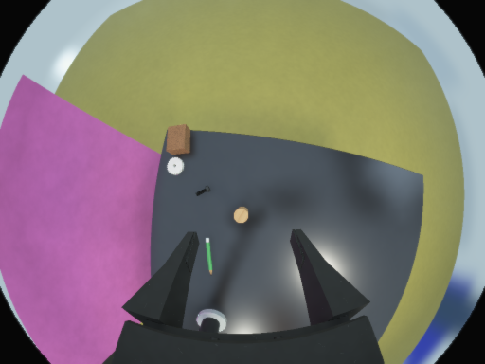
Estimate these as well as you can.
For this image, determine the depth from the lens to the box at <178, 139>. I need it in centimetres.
The range from the camera to the box at <178, 139> is 38.6cm.
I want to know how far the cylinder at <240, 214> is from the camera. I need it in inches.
The depth of the cylinder at <240, 214> is 12.4in.
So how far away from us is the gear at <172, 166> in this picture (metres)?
The gear at <172, 166> sits 0.410m from the camera.
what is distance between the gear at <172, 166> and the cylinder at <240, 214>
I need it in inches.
The real-world distance between the gear at <172, 166> and the cylinder at <240, 214> is approximately 9.1in.
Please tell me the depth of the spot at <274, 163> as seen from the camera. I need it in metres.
The camera is separated from the spot at <274, 163> by 0.415m.
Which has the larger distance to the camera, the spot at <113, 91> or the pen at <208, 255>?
From the camera's viewpoint, the farther of the spot at <113, 91> and the pen at <208, 255> is the spot at <113, 91>.
